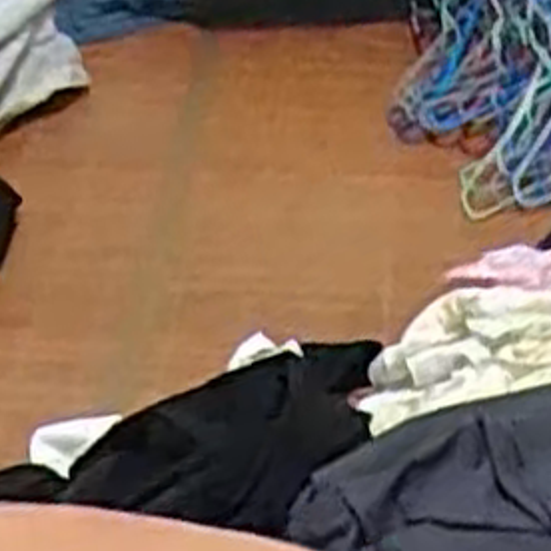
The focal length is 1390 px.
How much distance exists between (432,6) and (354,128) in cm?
26.4

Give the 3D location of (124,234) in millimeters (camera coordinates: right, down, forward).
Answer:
(-157, -43, 1447)

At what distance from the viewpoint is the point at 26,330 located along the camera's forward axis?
1358mm

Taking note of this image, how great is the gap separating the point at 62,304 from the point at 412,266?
0.35 meters

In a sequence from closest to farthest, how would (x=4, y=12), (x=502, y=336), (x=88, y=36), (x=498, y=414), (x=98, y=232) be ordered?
1. (x=498, y=414)
2. (x=502, y=336)
3. (x=98, y=232)
4. (x=4, y=12)
5. (x=88, y=36)

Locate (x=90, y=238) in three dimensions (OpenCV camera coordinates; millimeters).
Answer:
(-189, -38, 1426)

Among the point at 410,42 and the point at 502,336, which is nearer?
the point at 502,336

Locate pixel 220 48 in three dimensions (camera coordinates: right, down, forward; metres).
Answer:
(-0.071, -0.293, 1.786)

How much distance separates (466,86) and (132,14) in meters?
0.45

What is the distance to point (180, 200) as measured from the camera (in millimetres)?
1516

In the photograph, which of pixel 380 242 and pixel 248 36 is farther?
pixel 248 36

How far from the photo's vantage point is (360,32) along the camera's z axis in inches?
70.49

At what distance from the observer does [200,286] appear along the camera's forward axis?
1410 millimetres

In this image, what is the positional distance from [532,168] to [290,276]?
32.1 cm

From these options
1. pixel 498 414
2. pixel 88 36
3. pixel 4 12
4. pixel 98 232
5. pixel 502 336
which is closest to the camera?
pixel 498 414

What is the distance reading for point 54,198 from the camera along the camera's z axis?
1473mm

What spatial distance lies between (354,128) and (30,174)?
379 mm

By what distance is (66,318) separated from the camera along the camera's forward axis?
4.524ft

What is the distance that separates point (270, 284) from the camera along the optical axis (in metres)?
1.42

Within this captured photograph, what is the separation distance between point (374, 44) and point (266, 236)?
0.43 meters

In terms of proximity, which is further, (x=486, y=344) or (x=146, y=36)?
(x=146, y=36)

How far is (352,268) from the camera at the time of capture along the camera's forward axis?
1408 mm

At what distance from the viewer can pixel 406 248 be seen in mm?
1433
